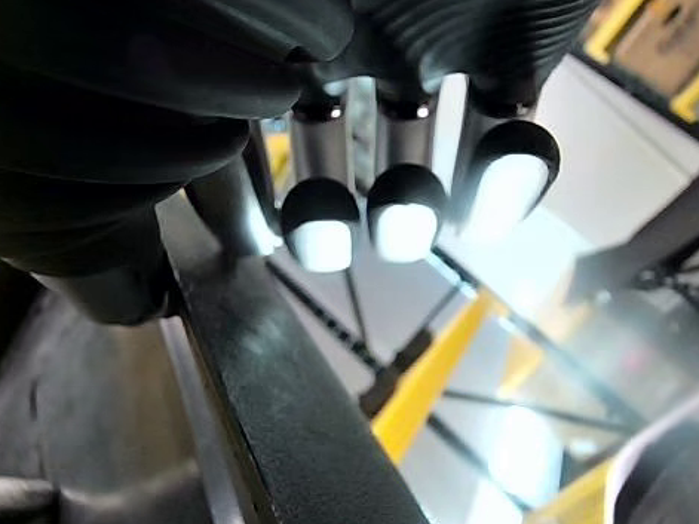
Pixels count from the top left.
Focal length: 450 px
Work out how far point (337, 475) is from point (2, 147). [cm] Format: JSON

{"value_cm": 8.3}

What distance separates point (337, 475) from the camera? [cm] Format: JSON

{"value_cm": 9.5}

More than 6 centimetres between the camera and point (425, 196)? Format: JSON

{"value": true}

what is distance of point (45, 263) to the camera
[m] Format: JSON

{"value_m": 0.070}

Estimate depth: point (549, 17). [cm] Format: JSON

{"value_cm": 7.7}

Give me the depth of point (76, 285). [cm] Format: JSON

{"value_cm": 8.0}

